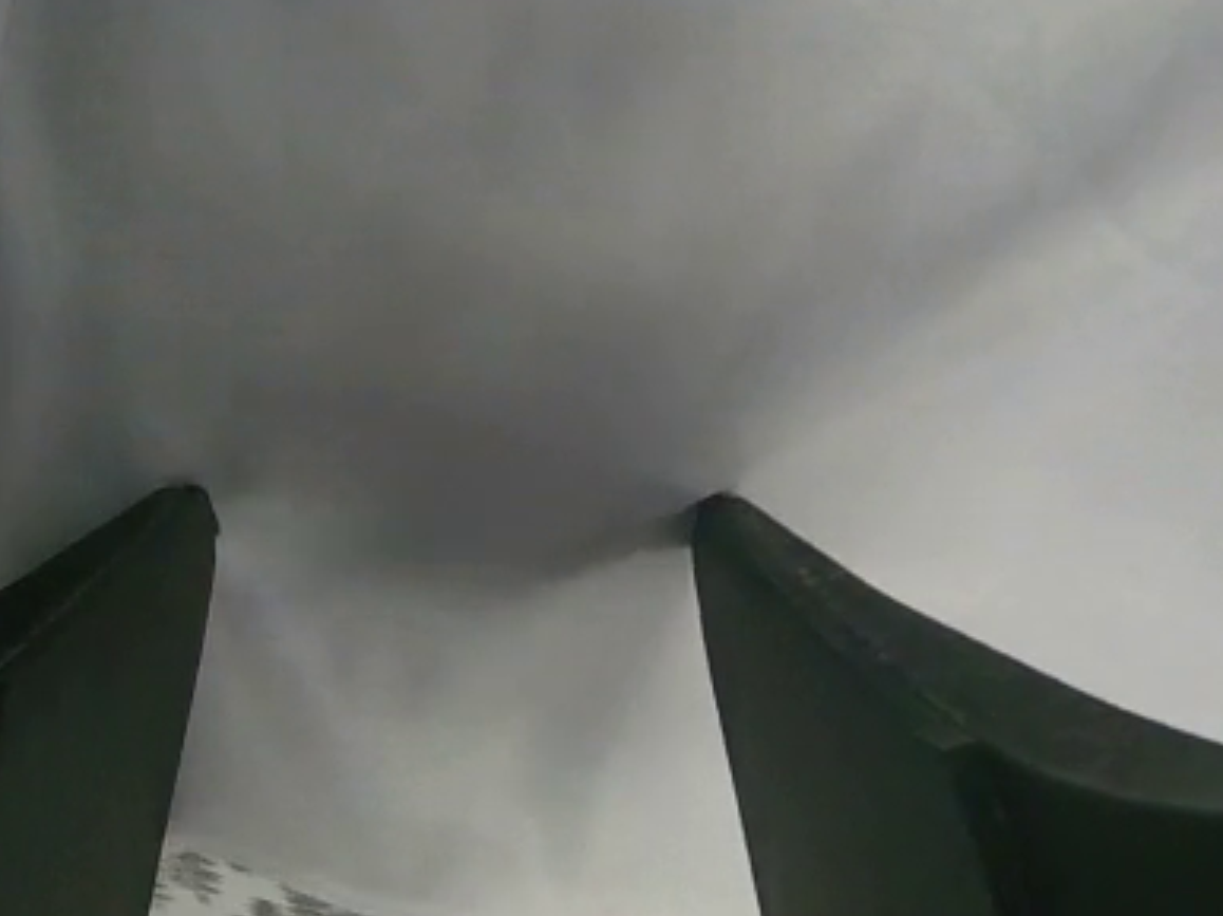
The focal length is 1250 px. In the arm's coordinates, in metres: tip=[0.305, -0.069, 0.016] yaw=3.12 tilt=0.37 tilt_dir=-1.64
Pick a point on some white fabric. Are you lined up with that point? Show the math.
White fabric: at (552, 68)
Where the gripper would land: (448, 513)
Gap right in the picture ≈ 0.011 m
Gap up in the picture ≈ 0.055 m
Picture right, in the arm's axes = (cos(yaw), sin(yaw)) = (cos(3.12), sin(3.12)) = (-1.000, 0.022)
Picture up, in the arm's axes = (-sin(yaw), cos(yaw)) = (-0.022, -1.000)
Move = gap right * picture right + gap up * picture up = 0.011 * (-1.000, 0.022) + 0.055 * (-0.022, -1.000) = (-0.012, -0.055) m
Goal = tip + move = (0.305, -0.069) + (-0.012, -0.055) = (0.293, -0.124) m
Distance to move = sqrt((-0.012)^2 + (-0.055)^2) = 0.056 m
Lined up (within 0.02 m)? 0.056 >= 0.02, so no
